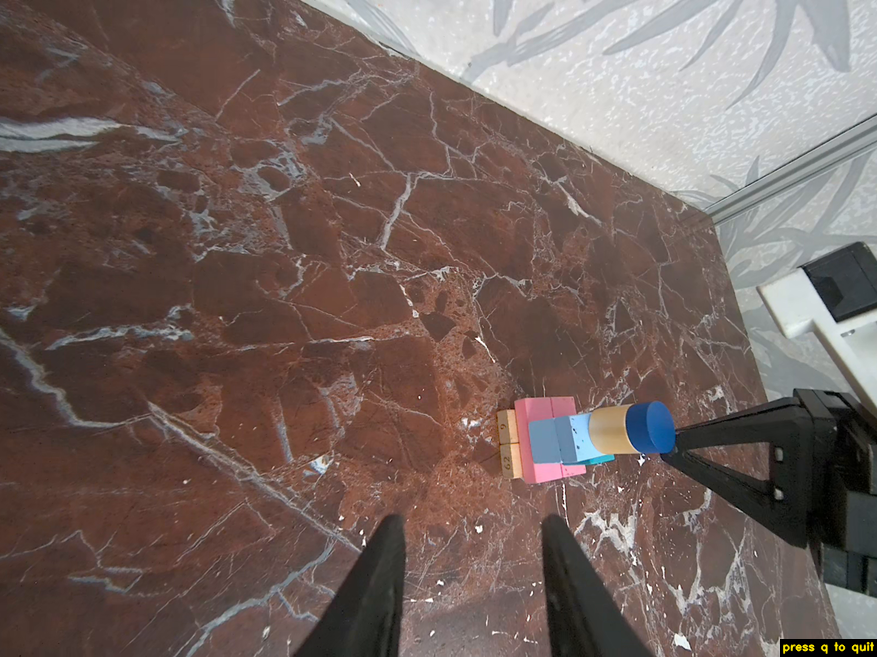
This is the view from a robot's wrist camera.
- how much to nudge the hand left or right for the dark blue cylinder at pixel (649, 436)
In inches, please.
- right 4.2 inches
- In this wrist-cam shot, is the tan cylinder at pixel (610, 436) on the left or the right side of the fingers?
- right
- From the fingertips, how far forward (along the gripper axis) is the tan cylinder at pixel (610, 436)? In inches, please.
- 5.0 inches
